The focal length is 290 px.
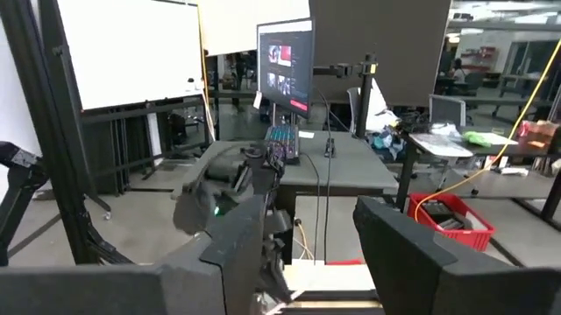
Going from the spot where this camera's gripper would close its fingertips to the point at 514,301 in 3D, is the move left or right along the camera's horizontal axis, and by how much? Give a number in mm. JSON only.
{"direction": "right", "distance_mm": 23}

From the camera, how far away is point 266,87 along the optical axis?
1.250 m

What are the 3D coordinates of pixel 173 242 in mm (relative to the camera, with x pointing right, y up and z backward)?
(-831, -626, -2082)

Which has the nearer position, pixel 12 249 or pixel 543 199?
pixel 12 249

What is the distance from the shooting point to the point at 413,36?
302.0cm

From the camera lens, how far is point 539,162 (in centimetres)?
341.2

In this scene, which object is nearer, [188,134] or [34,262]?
[34,262]

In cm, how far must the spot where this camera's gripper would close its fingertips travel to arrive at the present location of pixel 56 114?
59.5

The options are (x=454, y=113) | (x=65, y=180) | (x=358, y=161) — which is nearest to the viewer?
(x=65, y=180)

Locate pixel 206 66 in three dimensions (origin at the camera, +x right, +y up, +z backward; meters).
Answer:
(-0.854, 0.983, -3.043)

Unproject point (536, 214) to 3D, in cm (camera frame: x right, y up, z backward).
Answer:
(232.1, -52.5, -259.5)

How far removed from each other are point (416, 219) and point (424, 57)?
1.831 m

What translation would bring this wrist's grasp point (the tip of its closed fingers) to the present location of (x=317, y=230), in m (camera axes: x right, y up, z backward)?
(0.250, -0.573, -2.206)

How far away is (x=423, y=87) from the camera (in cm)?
319.0

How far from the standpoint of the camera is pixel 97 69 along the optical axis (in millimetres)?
2210

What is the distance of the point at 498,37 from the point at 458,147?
2341 mm

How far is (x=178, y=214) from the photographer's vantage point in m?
0.409

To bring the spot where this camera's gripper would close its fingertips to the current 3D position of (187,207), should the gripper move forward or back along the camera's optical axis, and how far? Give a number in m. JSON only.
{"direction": "forward", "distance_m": 0.300}

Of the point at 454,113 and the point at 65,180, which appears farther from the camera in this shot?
the point at 454,113

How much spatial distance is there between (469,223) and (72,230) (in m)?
2.456

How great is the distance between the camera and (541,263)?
6.588 ft

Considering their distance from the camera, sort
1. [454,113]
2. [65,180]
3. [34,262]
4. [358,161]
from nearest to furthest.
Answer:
[65,180]
[358,161]
[34,262]
[454,113]

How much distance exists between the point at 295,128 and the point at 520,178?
3.345 m

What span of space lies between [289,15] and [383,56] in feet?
3.665

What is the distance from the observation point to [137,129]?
278.5 centimetres

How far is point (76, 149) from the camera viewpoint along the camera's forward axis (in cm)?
224.6

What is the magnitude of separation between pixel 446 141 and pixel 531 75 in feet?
7.973
